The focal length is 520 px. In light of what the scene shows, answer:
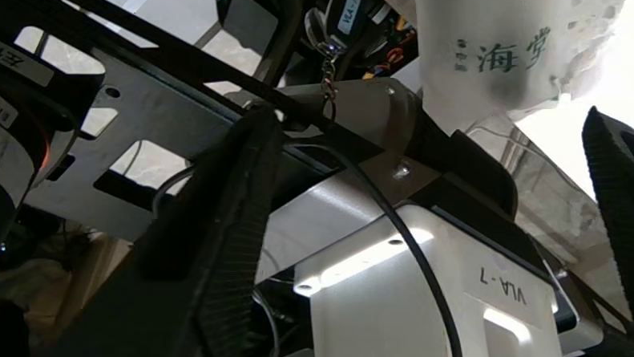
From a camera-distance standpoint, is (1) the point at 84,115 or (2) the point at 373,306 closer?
(1) the point at 84,115

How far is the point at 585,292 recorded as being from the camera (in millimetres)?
480

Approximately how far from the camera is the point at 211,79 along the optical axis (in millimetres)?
266

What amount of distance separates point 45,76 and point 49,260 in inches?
77.08

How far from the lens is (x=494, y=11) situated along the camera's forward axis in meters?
0.102

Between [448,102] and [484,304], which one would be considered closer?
[448,102]

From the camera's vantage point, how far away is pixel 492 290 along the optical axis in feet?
1.196

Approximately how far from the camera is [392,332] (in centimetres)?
33.9

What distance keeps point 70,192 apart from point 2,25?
11.9cm

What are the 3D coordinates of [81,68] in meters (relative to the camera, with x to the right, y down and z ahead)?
(-0.102, -0.049, 0.245)

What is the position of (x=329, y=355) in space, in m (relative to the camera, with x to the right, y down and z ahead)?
(0.010, 0.126, 0.381)

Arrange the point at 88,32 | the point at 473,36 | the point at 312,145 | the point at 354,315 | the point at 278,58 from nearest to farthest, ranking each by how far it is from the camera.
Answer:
1. the point at 473,36
2. the point at 88,32
3. the point at 312,145
4. the point at 354,315
5. the point at 278,58

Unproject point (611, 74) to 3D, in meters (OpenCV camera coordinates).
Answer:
(0.079, -0.028, 0.130)

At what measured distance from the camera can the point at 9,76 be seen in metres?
0.230

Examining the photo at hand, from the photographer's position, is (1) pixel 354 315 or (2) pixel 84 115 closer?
(2) pixel 84 115

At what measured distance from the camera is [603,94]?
0.135 metres

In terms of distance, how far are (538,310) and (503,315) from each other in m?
0.055

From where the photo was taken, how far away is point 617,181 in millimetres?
103

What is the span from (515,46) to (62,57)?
0.660 feet

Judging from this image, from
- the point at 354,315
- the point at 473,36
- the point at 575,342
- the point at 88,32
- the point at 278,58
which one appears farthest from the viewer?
the point at 278,58

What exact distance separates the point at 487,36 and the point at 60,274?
2.137m

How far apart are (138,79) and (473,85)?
0.178 meters

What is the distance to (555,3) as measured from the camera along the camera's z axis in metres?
0.106
